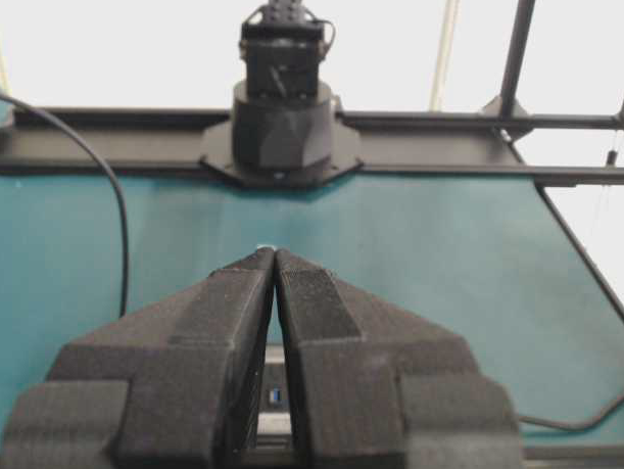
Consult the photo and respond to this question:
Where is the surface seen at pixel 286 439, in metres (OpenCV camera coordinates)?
(-0.015, 0.124, 0.393)

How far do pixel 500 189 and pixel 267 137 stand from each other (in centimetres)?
27.4

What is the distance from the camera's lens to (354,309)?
0.08 metres

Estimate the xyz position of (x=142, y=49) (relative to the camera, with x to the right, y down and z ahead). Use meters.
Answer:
(-0.322, -0.351, 1.223)

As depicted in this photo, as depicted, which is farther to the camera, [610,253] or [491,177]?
[491,177]

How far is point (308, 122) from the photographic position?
70.2cm

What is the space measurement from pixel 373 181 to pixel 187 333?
27.26 inches

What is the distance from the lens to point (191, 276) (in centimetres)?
58.7

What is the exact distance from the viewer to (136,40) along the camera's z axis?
47.76 inches

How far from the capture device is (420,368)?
0.06 m

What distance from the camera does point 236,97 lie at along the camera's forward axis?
2.315 ft

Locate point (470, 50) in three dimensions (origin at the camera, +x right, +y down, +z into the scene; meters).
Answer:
(0.298, -0.346, 1.229)

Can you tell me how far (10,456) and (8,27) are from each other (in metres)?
1.32

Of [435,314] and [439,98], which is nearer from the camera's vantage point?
[435,314]

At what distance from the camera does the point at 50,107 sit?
890 mm

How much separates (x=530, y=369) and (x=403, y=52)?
85.2cm

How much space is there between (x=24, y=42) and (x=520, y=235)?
3.280 feet

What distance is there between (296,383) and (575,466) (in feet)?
1.40

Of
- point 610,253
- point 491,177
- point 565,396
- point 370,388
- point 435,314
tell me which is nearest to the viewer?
point 370,388

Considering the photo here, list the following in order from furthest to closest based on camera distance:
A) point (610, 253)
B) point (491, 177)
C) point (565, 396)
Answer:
point (491, 177) > point (610, 253) > point (565, 396)

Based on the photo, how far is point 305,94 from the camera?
69.3 cm

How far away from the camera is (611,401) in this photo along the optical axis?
1.586ft
